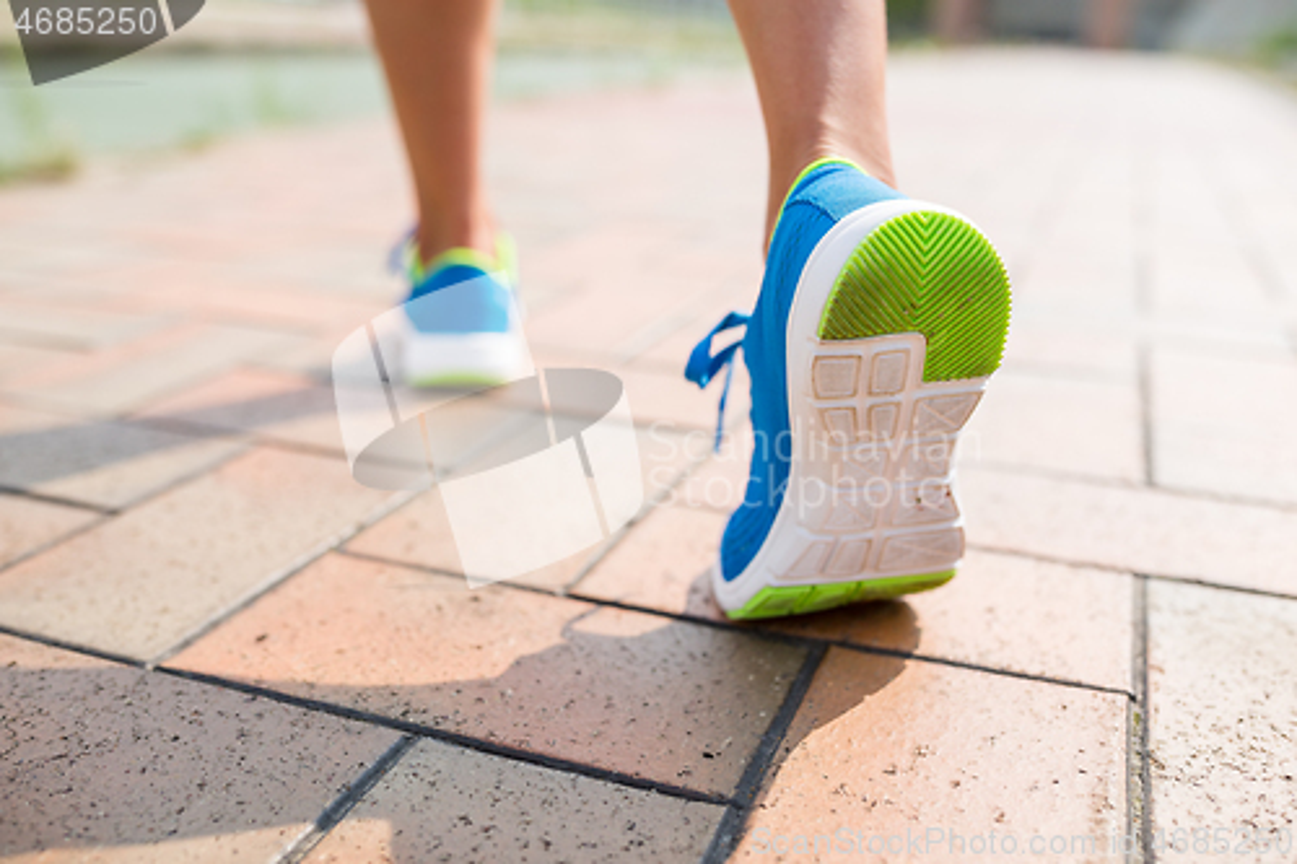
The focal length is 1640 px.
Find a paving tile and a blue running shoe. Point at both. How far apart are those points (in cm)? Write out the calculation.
Paving tile: pixel (514, 670), depth ≈ 69.3 cm
Blue running shoe: pixel (857, 398), depth ≈ 64.5 cm
Gap across the image ≈ 17.9 cm
Depth gap = 69.3 - 64.5 = 4.8 cm
Total distance = √(gap across the image² + depth gap²) = √(17.9² + 4.8²) = 18.5 cm
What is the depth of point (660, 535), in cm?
82.0
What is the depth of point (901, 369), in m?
0.641
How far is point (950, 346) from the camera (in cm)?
64.0
